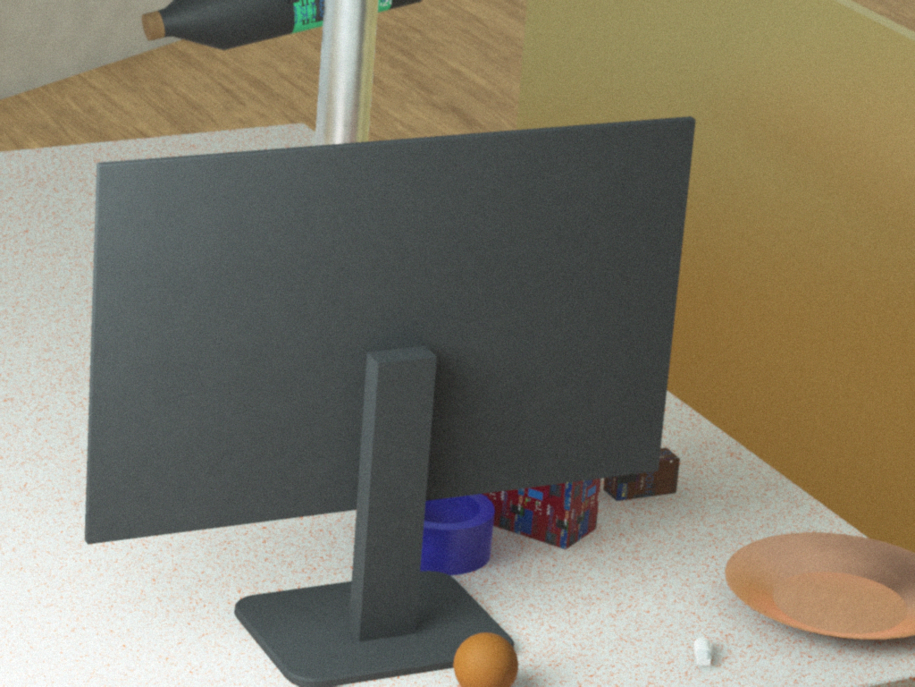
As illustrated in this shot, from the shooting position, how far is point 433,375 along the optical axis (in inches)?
110.66

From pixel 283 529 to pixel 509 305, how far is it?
15.65 inches

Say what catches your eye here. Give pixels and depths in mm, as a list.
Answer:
- plug (703,651): 2912 mm
- plate (828,584): 3076 mm

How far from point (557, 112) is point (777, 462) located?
644 millimetres

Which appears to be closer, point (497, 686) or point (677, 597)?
point (497, 686)

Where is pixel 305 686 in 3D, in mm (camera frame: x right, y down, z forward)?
(-133, 298, 2817)

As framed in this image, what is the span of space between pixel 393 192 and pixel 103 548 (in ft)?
1.681

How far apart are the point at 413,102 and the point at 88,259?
3.256 m

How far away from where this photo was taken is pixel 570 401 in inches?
114.78

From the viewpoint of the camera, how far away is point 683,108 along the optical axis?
402.9 cm

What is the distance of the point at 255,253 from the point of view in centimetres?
272.1

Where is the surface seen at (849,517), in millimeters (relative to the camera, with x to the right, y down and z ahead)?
(461, 205, 3808)

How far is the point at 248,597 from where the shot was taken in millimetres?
2948

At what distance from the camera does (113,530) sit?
2765 millimetres

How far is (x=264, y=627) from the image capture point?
2.897m

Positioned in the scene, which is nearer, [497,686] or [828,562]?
[497,686]

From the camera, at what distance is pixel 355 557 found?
2.874m

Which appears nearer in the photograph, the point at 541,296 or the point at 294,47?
the point at 541,296
